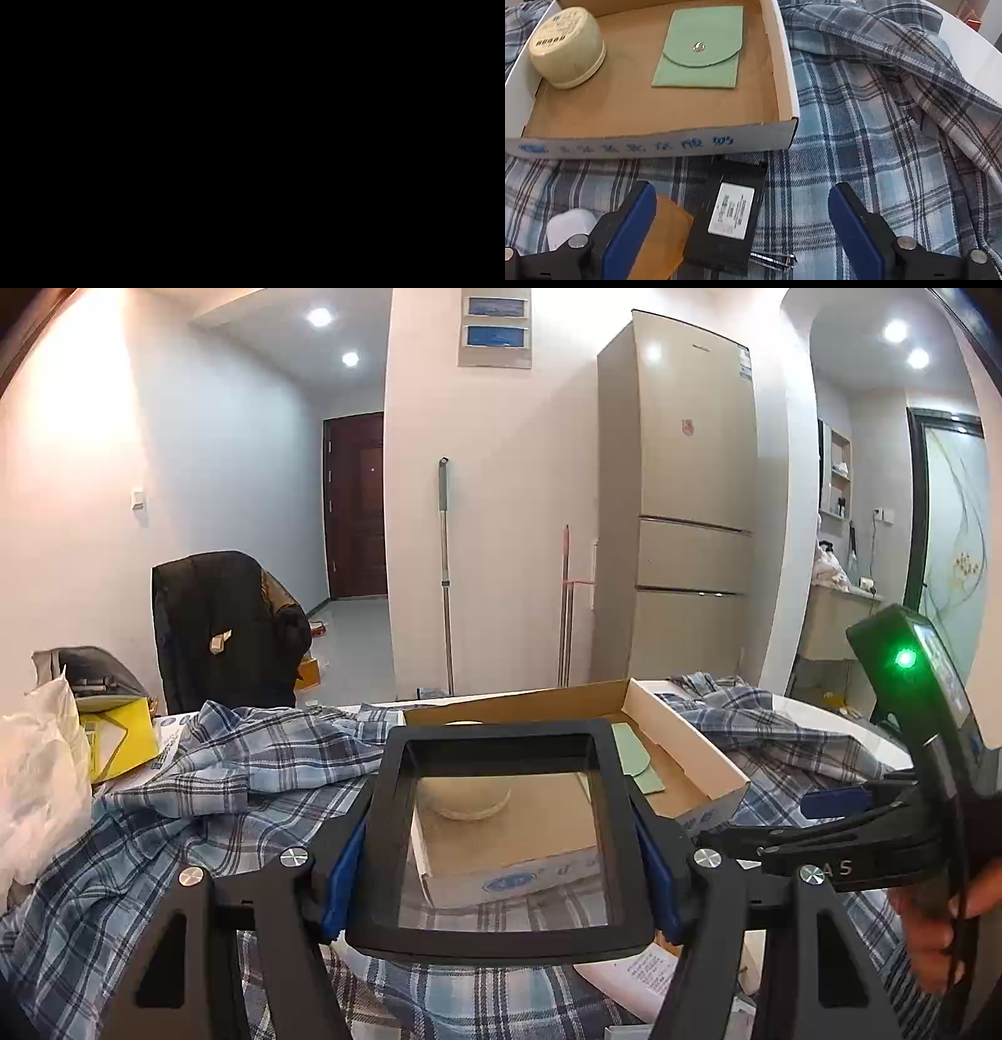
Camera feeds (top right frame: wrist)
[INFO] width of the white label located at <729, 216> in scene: 1.9 cm.
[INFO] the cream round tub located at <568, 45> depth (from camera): 19.8 cm.
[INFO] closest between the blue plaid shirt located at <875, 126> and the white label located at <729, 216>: The white label.
